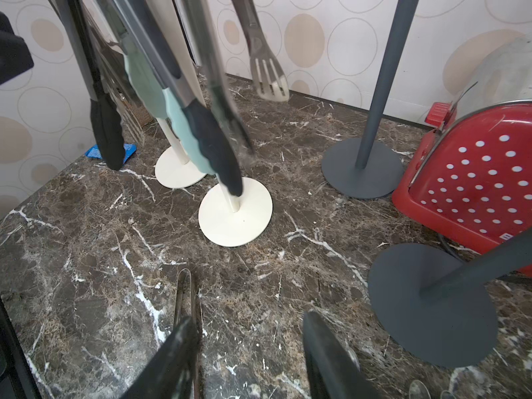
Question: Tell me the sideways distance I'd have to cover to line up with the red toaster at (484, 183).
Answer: 256 mm right

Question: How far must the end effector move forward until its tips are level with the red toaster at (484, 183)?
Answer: 164 mm

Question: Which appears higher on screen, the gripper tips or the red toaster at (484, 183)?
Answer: the red toaster at (484, 183)

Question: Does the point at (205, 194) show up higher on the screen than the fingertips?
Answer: yes

